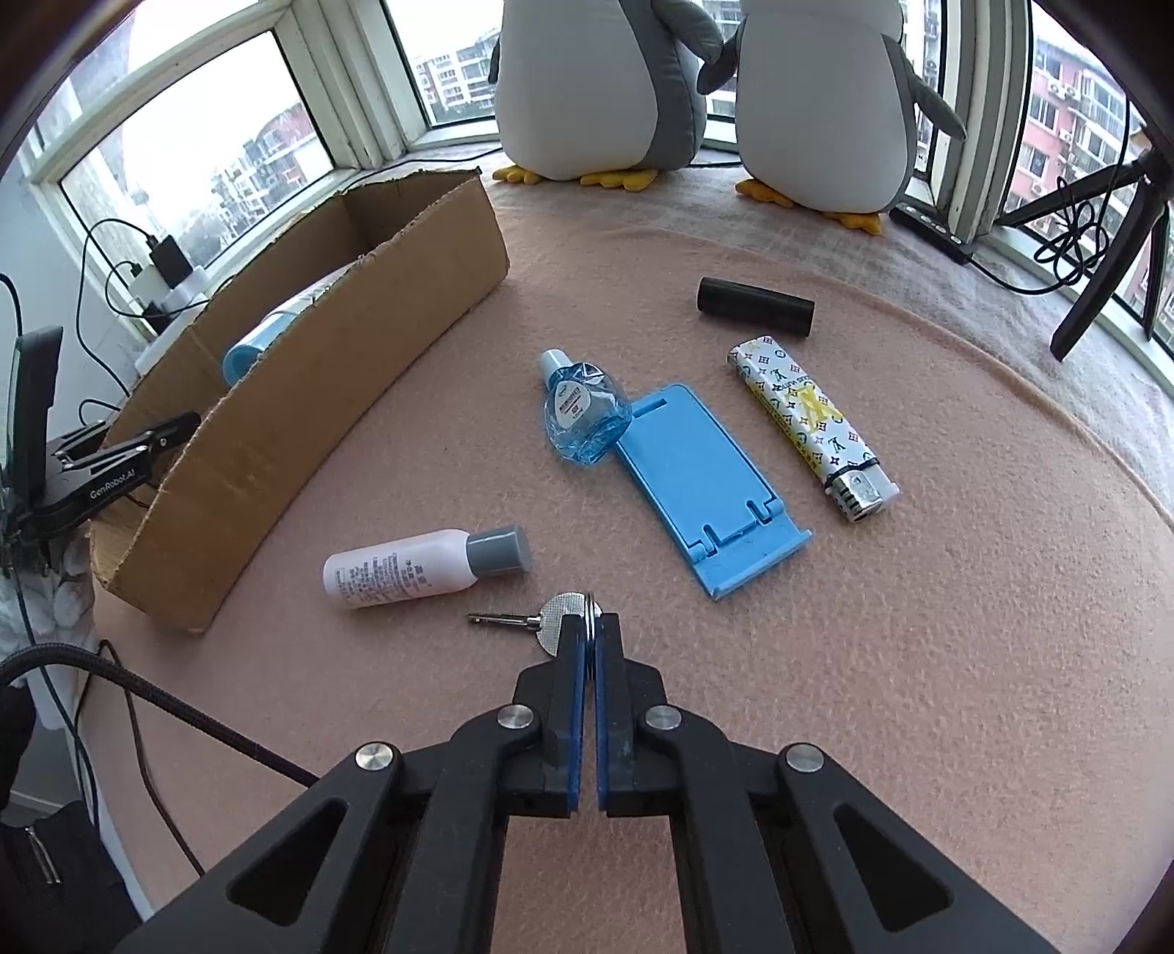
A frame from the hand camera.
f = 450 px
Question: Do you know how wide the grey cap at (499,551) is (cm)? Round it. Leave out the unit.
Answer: 2

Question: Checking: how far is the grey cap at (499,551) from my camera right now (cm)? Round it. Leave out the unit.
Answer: 13

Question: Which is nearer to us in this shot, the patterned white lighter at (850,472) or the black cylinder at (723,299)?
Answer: patterned white lighter

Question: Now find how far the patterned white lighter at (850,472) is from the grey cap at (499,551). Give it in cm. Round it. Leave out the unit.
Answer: 11

